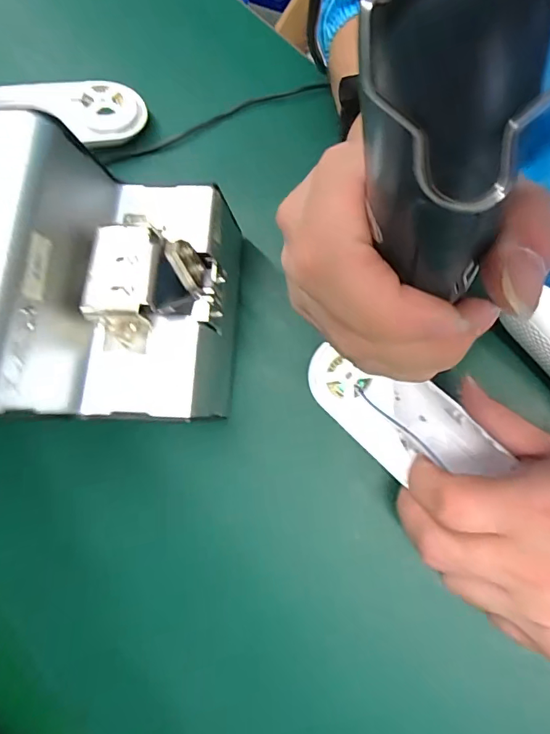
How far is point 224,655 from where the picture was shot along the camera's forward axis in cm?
32.6

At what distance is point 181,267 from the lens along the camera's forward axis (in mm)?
233

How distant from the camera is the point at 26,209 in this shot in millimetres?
184

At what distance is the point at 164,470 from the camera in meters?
0.329

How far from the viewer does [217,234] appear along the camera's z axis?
0.247 meters

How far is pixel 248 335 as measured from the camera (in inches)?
12.22

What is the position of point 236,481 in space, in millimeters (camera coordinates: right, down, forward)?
(-21, 64, 330)

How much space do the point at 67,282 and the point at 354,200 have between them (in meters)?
0.172

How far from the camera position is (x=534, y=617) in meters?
0.216

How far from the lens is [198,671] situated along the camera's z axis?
32.5 cm

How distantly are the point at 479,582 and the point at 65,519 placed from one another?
0.243m

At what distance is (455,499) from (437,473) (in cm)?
1.5

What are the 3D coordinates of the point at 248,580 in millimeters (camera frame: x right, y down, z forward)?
(-12, 122, 331)

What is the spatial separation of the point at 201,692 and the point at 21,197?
29.1 cm

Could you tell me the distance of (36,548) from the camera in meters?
0.329

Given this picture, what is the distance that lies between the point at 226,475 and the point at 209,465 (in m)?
0.013

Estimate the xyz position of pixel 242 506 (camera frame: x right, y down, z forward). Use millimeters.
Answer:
(-17, 79, 332)

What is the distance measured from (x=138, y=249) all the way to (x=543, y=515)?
216 millimetres
